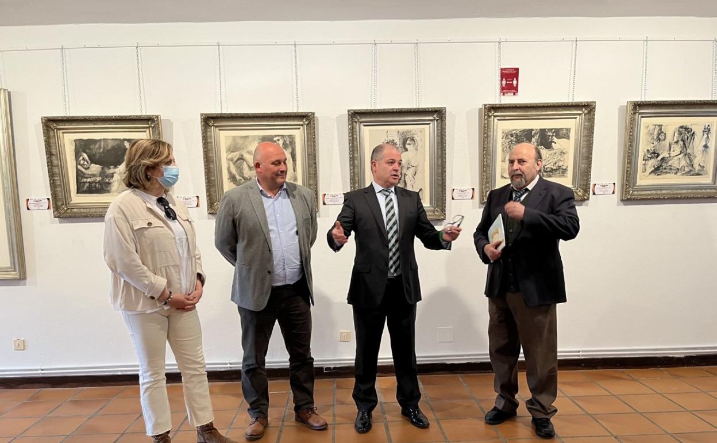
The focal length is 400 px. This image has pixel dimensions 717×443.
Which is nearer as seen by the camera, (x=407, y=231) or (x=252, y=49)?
(x=407, y=231)

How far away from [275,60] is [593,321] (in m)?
3.41

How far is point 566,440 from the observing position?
7.90 ft

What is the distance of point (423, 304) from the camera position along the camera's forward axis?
337 centimetres

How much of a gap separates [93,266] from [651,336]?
4.71 m

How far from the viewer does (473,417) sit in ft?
8.85

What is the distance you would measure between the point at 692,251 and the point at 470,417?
2403 mm

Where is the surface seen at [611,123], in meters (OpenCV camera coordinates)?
(2.06, -0.80, 3.26)

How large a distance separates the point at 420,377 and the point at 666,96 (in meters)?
3.04

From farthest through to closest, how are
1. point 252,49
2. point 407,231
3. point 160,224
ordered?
1. point 252,49
2. point 407,231
3. point 160,224

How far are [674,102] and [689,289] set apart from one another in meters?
1.56

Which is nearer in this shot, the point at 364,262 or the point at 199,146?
the point at 364,262

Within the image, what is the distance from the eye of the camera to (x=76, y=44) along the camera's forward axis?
10.3 feet

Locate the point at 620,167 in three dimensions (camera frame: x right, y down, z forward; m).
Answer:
(2.15, -0.44, 3.28)

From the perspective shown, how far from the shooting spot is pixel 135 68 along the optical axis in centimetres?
315

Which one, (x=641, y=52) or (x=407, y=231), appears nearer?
(x=407, y=231)

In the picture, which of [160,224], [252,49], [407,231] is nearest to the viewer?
[160,224]

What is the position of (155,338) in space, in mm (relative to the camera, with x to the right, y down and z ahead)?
(-1072, 619, 2121)

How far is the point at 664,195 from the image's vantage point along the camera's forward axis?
3.27m

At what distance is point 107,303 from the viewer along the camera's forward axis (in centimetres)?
330

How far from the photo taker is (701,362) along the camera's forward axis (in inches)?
135

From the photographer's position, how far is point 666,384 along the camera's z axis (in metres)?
3.12

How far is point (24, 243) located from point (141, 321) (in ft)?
6.46
